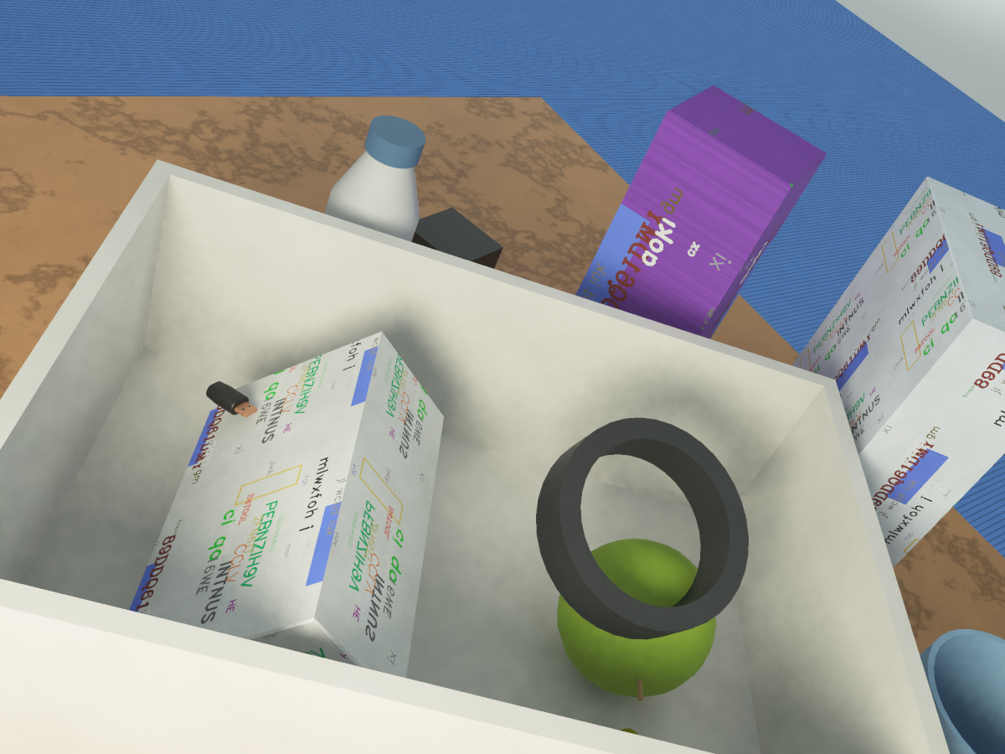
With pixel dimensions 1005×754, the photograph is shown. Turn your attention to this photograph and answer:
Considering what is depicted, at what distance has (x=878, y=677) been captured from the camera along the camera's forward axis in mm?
436

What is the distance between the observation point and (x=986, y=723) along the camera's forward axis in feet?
1.636

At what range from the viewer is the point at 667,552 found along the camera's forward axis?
1.586ft

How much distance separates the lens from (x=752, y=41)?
431.6cm

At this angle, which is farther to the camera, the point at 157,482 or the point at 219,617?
the point at 157,482

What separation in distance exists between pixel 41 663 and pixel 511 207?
56.9 cm

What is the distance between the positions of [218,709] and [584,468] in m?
0.182

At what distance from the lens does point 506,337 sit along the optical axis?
54.8cm

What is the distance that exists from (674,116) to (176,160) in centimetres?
36.1

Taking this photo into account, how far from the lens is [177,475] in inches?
20.13

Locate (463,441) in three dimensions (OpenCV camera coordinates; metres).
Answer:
(-0.023, 0.038, 0.600)

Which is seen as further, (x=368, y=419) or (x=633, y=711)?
(x=633, y=711)

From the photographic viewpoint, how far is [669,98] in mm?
3534

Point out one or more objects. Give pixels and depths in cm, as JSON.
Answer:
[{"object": "box", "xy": [700, 213], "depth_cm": 57.1}, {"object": "plug", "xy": [230, 399], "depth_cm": 46.9}]

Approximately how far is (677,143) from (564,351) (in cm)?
13.2

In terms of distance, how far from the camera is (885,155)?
3.860 m

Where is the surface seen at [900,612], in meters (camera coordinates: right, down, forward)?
(0.175, 0.104, 0.444)
